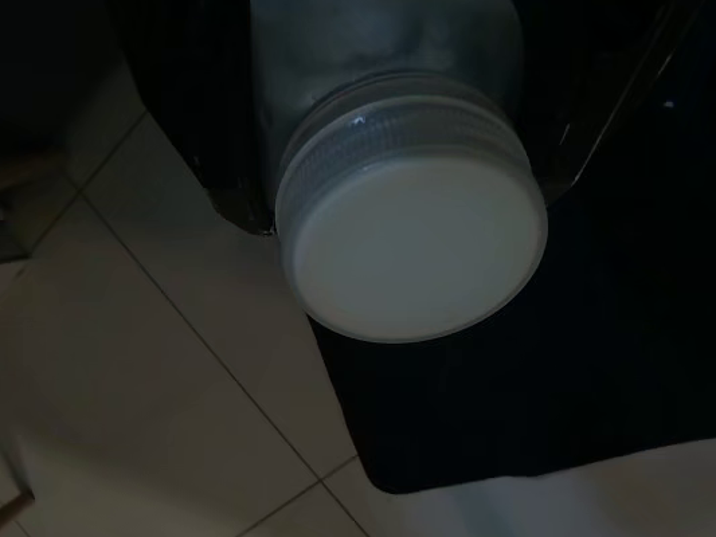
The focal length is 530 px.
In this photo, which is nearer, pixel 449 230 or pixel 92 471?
pixel 449 230

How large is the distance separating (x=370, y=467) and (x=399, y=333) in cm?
75.4

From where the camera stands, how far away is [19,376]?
2.855ft

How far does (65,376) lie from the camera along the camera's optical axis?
2.798 ft

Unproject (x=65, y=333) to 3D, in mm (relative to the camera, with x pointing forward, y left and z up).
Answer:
(843, 479, -106)

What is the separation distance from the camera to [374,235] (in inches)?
2.50

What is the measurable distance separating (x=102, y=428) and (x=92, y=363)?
11.3 centimetres

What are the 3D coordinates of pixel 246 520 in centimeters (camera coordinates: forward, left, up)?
(82.3, 17.8, -40.3)

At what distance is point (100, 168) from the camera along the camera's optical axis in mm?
800

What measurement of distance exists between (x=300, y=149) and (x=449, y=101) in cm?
1.9

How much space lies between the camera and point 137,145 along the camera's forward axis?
30.89 inches

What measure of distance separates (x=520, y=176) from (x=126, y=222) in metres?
0.832

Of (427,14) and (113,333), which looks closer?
(427,14)

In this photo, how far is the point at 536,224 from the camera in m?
0.066

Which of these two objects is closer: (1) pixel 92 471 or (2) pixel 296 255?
(2) pixel 296 255

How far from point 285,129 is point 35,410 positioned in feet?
3.291

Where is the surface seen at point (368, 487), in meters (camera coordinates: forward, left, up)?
(0.780, -0.016, -0.328)

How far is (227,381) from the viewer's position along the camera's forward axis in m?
0.802

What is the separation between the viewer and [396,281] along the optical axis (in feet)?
0.225

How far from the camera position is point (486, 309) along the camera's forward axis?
0.074 metres
